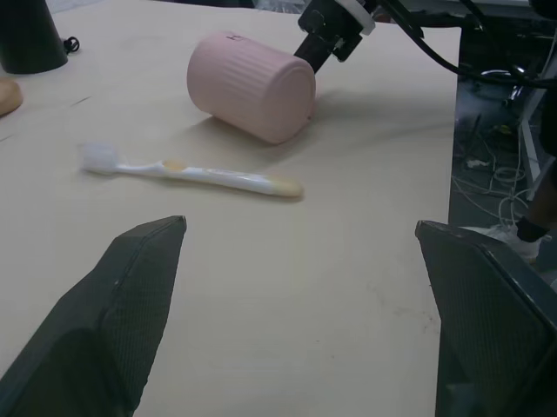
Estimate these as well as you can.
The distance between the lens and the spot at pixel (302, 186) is 26 centimeters.
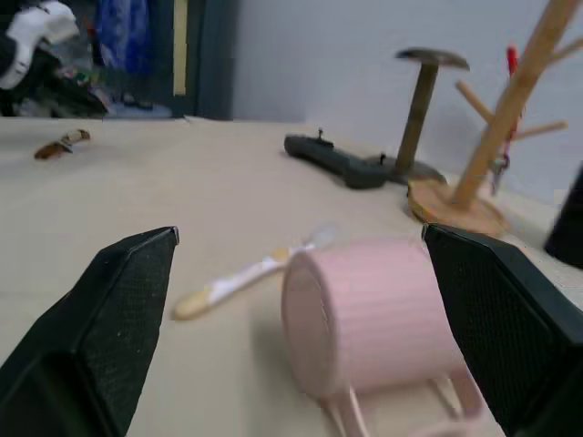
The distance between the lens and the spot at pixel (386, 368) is 17 centimeters.
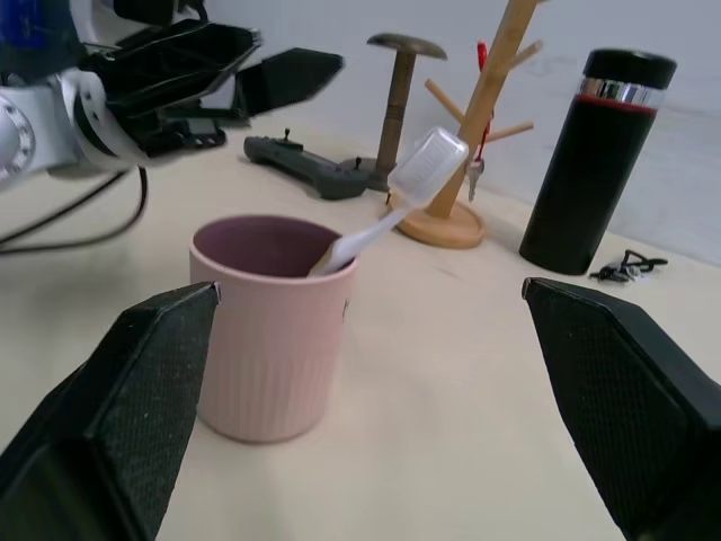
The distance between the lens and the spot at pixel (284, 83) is 26 centimeters.
